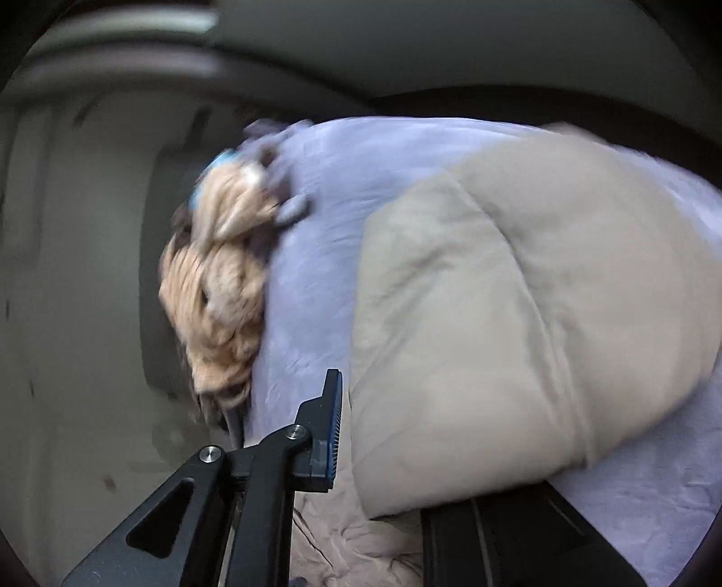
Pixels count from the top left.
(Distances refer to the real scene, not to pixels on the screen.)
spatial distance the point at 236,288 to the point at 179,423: 2.011 m
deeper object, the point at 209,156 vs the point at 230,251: The point at 209,156
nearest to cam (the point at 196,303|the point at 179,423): The point at 196,303
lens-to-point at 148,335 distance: 1.404 m
